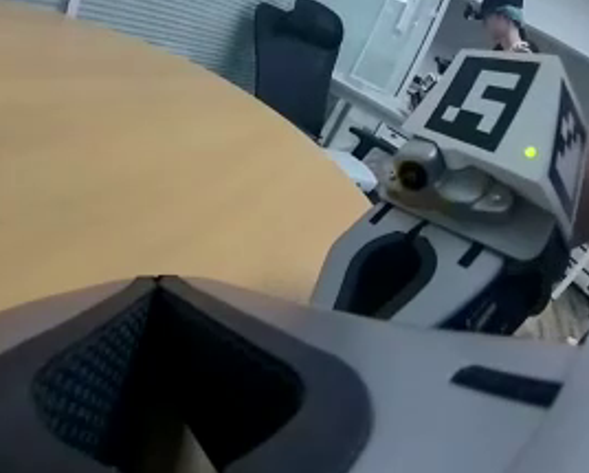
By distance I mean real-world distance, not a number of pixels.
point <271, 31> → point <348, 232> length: 1.273 m
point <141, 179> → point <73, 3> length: 0.800 m
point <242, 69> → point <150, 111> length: 1.216 m
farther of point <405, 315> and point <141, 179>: point <141, 179>
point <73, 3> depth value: 0.600 m
